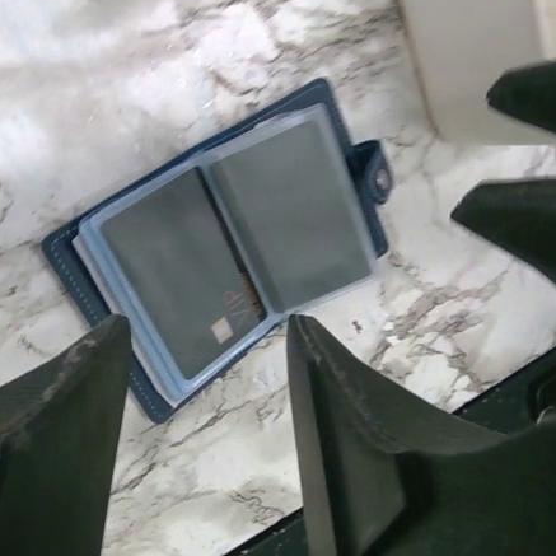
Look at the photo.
- Based on this wrist cam shot, is the grey credit card at (167, 237) left of where the TCP is now? (yes/no)
= Yes.
- How far must the end effector move forward until its tips are level with the grey credit card at (167, 237) in cm? Round it.
= 8
